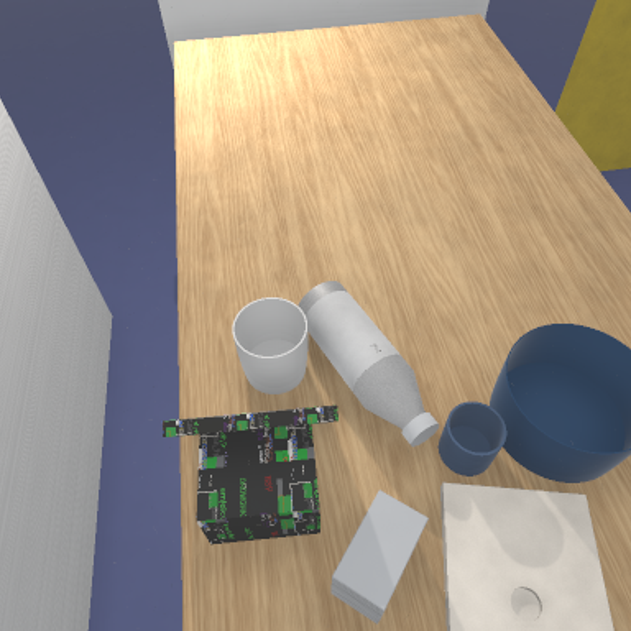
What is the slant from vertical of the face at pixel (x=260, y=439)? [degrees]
90

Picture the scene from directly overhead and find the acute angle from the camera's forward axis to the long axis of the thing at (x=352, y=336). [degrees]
30

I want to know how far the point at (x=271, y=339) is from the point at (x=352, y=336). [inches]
4

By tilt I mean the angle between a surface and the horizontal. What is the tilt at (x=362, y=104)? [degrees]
0

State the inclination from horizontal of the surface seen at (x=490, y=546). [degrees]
0

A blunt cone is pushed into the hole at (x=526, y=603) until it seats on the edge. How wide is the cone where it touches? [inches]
1

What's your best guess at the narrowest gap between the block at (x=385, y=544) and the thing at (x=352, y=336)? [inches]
2

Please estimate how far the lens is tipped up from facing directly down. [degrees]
37

